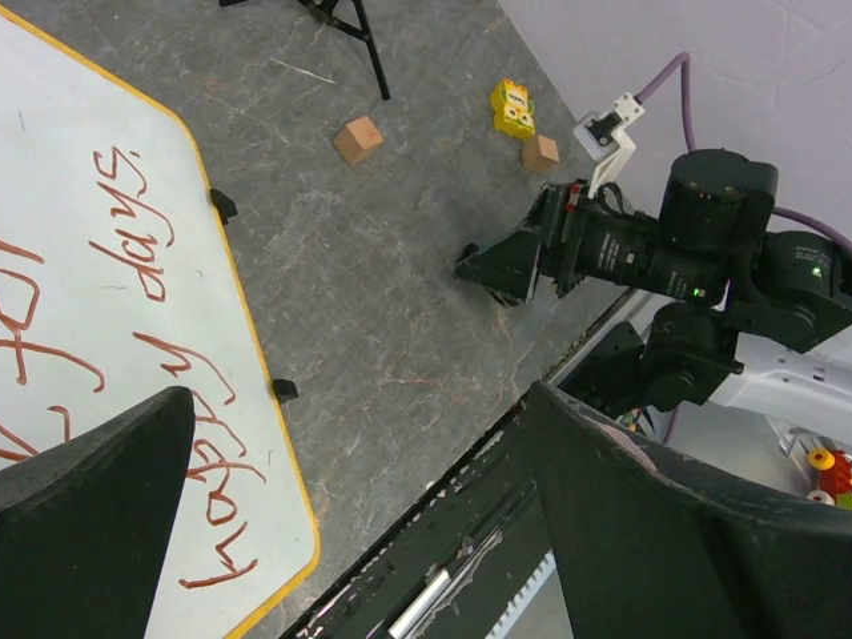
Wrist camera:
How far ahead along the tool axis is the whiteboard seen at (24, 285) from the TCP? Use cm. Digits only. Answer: 9.1
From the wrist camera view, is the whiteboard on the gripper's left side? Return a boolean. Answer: True
